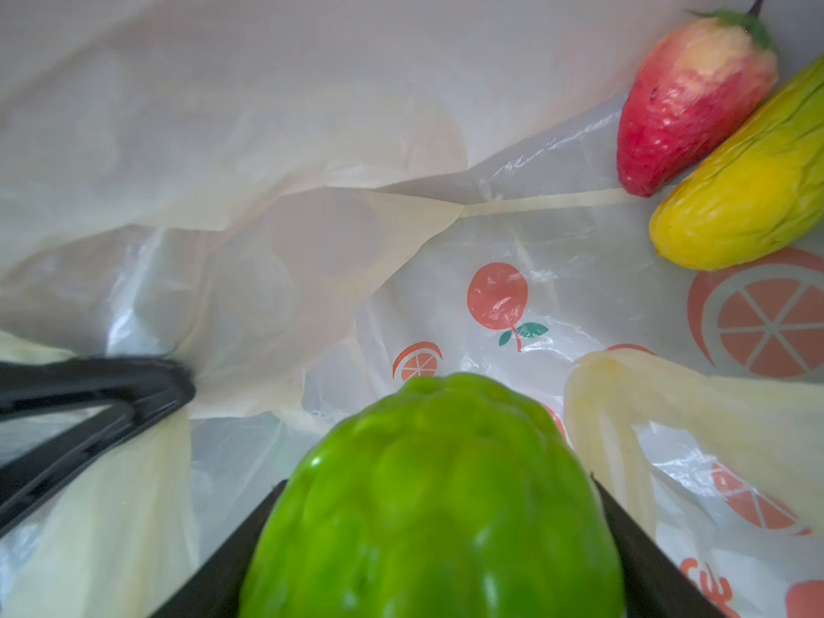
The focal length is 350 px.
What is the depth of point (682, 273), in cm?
18.9
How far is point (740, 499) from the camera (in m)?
0.175
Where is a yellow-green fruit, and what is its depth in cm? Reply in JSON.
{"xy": [775, 171], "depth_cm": 13.8}
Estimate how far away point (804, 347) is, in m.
0.164
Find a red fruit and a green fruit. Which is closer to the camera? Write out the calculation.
Red fruit: pixel (689, 102), depth ≈ 14.8 cm
Green fruit: pixel (432, 508), depth ≈ 5.8 cm
Compare the depths: 5.8 < 14.8
Closer to the camera: green fruit
